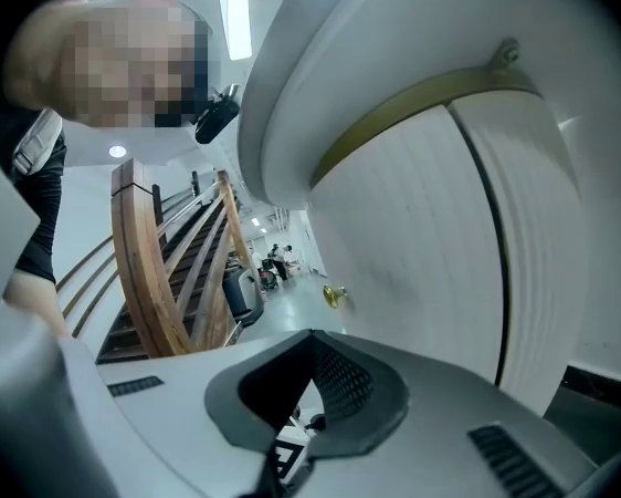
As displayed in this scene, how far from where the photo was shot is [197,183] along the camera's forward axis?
4.333m

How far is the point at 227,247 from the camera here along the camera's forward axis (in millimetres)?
2104

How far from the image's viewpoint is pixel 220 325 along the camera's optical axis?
1.266 metres

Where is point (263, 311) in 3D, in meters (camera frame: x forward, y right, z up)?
(2.155, -0.643, -0.847)

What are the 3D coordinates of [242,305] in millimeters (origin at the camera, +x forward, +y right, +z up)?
(1765, -770, -639)

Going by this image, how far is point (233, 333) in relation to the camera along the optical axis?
1.432 m

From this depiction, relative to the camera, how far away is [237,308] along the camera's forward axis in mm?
1727

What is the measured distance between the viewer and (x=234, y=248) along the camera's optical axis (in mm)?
2484

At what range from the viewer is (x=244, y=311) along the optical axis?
1772 millimetres

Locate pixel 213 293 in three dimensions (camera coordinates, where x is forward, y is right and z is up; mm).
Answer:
(1354, -864, -396)

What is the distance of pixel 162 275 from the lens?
607mm

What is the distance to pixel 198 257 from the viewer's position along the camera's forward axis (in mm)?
1135
